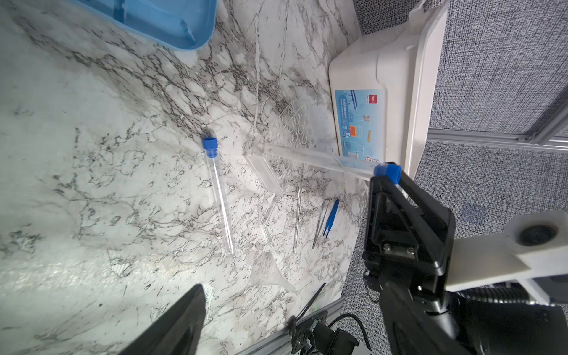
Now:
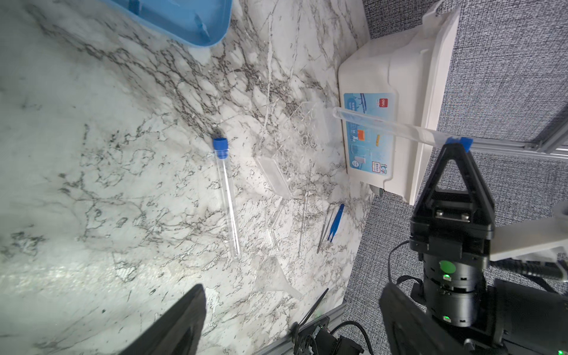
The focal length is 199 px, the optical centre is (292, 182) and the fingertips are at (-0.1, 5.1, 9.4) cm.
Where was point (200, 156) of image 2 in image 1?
[191, 156]
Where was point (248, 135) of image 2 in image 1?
[238, 134]
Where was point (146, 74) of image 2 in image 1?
[134, 78]
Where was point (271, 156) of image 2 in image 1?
[261, 154]
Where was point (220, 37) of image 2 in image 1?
[206, 40]
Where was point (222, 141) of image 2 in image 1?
[211, 141]
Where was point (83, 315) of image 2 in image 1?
[81, 308]
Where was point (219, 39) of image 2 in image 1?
[205, 41]
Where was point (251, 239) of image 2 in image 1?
[244, 235]
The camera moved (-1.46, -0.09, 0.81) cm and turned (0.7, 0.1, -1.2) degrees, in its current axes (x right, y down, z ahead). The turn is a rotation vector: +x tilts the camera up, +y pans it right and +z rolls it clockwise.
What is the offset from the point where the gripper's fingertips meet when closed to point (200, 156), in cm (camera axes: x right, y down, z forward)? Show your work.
In image 1: (191, 156)
Lens distortion: small
Corrected for the turn = (191, 156) rotated by (-0.7, -0.1, 1.2) degrees = (191, 156)
Shift in x = 191 − 200 = -9 px, too small to triangulate
Estimated depth ≈ 21.5 cm
Right of the camera ≈ -9.9 cm
Down from the camera ≈ -2.6 cm
Offset = (right, down, depth) − fingertips = (-9.9, -2.6, 21.5) − (-0.1, 5.1, 9.4) = (-9.8, -7.7, 12.1) cm
Between the fingers? no
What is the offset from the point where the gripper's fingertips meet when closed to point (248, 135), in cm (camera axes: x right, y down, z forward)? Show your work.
In image 1: (238, 134)
Lens distortion: small
Corrected for the turn = (238, 134) rotated by (-0.7, -0.1, 1.2) degrees = (239, 135)
Shift in x = 239 − 248 = -9 px, too small to triangulate
Estimated depth ≈ 26.0 cm
Right of the camera ≈ -5.7 cm
Down from the camera ≈ -5.8 cm
Offset = (right, down, depth) − fingertips = (-5.7, -5.8, 26.0) − (-0.1, 5.1, 9.4) = (-5.6, -10.9, 16.6) cm
Between the fingers? no
